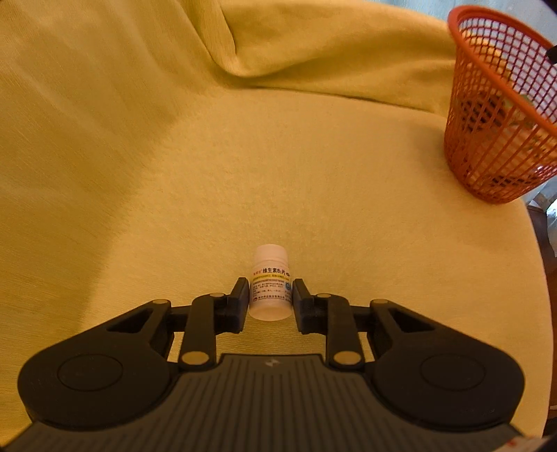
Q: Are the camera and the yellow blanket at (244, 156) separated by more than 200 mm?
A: Yes.
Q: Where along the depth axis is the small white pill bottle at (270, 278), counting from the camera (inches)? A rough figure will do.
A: About 5 in.
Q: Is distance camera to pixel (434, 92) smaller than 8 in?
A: No.
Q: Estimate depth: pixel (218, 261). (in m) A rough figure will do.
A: About 0.18 m.
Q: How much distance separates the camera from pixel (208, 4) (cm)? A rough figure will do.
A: About 29 cm.
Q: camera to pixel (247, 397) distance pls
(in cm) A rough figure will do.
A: About 5 cm.
